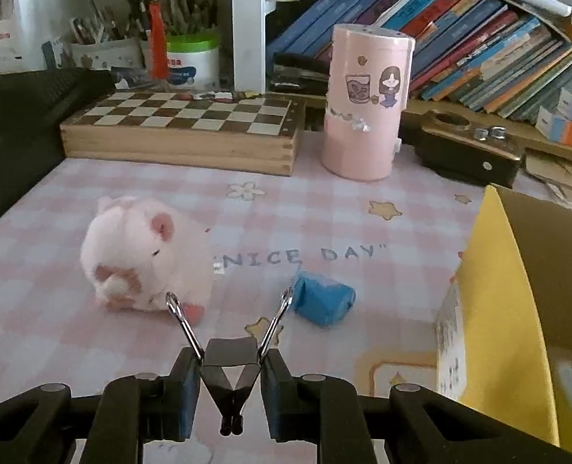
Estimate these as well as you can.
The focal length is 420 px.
What depth would a depth sensor at the camera report for the spot at pixel 545,255? No need to be exact.

~248 mm

What depth would a depth sensor at the camera report for the spot at pixel 353,376? No need to be exact.

~264 mm

What depth would a depth sensor at the camera report for the spot at pixel 132,371? No need to be exact.

~252 mm

What depth would a depth sensor at the camera report for the spot at pixel 120,455? No need to be exact.

~59 mm

What depth would a depth sensor at the camera report for the spot at pixel 383,18? No need to be exact.

~565 mm

